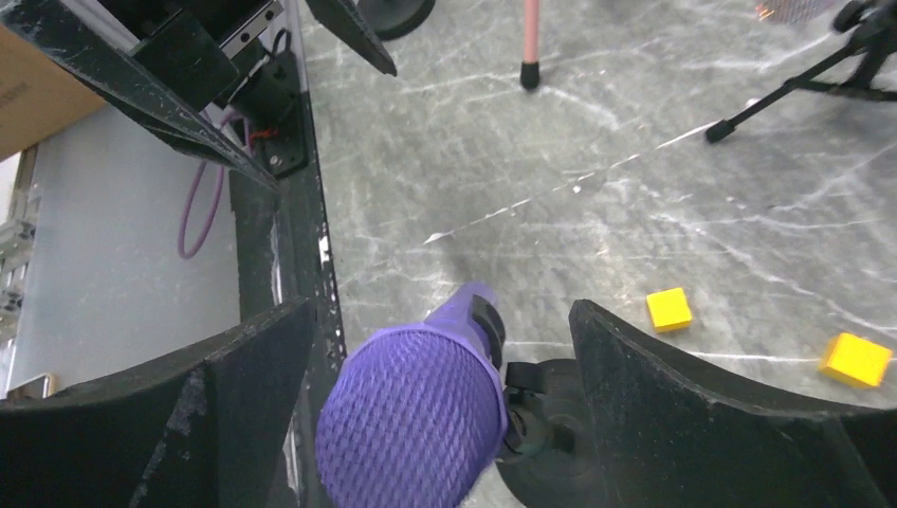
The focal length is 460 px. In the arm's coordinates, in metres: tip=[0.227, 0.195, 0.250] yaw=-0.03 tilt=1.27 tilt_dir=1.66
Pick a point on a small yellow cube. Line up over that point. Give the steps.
Small yellow cube: pixel (858, 359)
Where the gripper would land: (557, 382)
Gap right in the picture ≈ 0.189 m
Gap up in the picture ≈ 0.006 m
Picture right, in the arm's axes = (cos(yaw), sin(yaw)) = (cos(-0.03), sin(-0.03)) = (1.000, -0.030)
Picture up, in the arm's axes = (-sin(yaw), cos(yaw)) = (0.030, 1.000)
Move = gap right · picture right + gap up · picture up = 0.189 · (1.000, -0.030) + 0.006 · (0.030, 1.000) = (0.189, 0.000) m
New position = tip + move = (0.227, 0.195) + (0.189, 0.000) = (0.416, 0.195) m
Distance to move = √(0.189² + 0.000²) = 0.189 m
Lined up before the move (within 0.02 m)? 0.189 ≥ 0.02, so no
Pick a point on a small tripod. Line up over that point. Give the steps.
Small tripod: pixel (876, 26)
Where the gripper would land: (557, 382)
Gap right in the picture ≈ 0.229 m
Gap up in the picture ≈ 0.202 m
Picture right, in the arm's axes = (cos(yaw), sin(yaw)) = (cos(-0.03), sin(-0.03)) = (1.000, -0.030)
Picture up, in the arm's axes = (-sin(yaw), cos(yaw)) = (0.030, 1.000)
Move = gap right · picture right + gap up · picture up = 0.229 · (1.000, -0.030) + 0.202 · (0.030, 1.000) = (0.235, 0.195) m
New position = tip + move = (0.227, 0.195) + (0.235, 0.195) = (0.462, 0.390) m
Distance to move = √(0.235² + 0.195²) = 0.305 m
Lined up before the move (within 0.02 m)? 0.305 ≥ 0.02, so no
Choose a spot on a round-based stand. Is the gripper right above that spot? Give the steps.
Round-based stand: pixel (552, 478)
Where the gripper would land: (557, 382)
Gap right in the picture ≈ -0.008 m
Gap up in the picture ≈ -0.067 m
Picture right, in the arm's axes = (cos(yaw), sin(yaw)) = (cos(-0.03), sin(-0.03)) = (1.000, -0.030)
Picture up, in the arm's axes = (-sin(yaw), cos(yaw)) = (0.030, 1.000)
Move = gap right · picture right + gap up · picture up = -0.008 · (1.000, -0.030) + (-0.067) · (0.030, 1.000) = (-0.010, -0.067) m
New position = tip + move = (0.227, 0.195) + (-0.010, -0.067) = (0.217, 0.128) m
Distance to move = √((-0.010)² + (-0.067)²) = 0.068 m
Lined up (within 0.02 m)? 0.068 ≥ 0.02, so no
